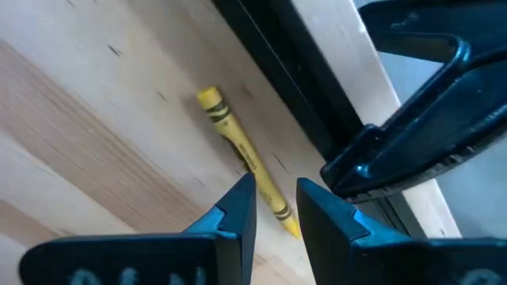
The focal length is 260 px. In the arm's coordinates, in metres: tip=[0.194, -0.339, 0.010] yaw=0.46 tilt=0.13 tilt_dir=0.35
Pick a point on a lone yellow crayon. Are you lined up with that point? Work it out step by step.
Lone yellow crayon: at (238, 150)
Spot straight below the gripper: (276, 168)
Gap right in the image: about -0.018 m
Gap up in the image: about 0.011 m
Image right, in the arm's axes = (cos(yaw), sin(yaw)) = (cos(0.46), sin(0.46)) = (0.896, 0.444)
Image up, in the arm's axes = (-sin(yaw), cos(yaw)) = (-0.444, 0.896)
Move = gap right * image right + gap up * image up = -0.018 * (0.896, 0.444) + 0.011 * (-0.444, 0.896) = (-0.021, 0.002) m
Target = tip + move = (0.194, -0.339) + (-0.021, 0.002) = (0.173, -0.337) m
Length of the move = sqrt((-0.021)^2 + 0.002^2) = 0.021 m
Lined up (within 0.02 m)? 0.021 >= 0.02, so no
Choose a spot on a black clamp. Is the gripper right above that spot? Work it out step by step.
Black clamp: at (412, 150)
Spot straight below the gripper: (276, 168)
Gap right in the image: about 0.039 m
Gap up in the image: about 0.023 m
Image right, in the arm's axes = (cos(yaw), sin(yaw)) = (cos(0.46), sin(0.46)) = (0.896, 0.444)
Image up, in the arm's axes = (-sin(yaw), cos(yaw)) = (-0.444, 0.896)
Move = gap right * image right + gap up * image up = 0.039 * (0.896, 0.444) + 0.023 * (-0.444, 0.896) = (0.025, 0.038) m
Target = tip + move = (0.194, -0.339) + (0.025, 0.038) = (0.219, -0.301) m
Length of the move = sqrt(0.025^2 + 0.038^2) = 0.045 m
Lined up (within 0.02 m)? 0.045 >= 0.02, so no
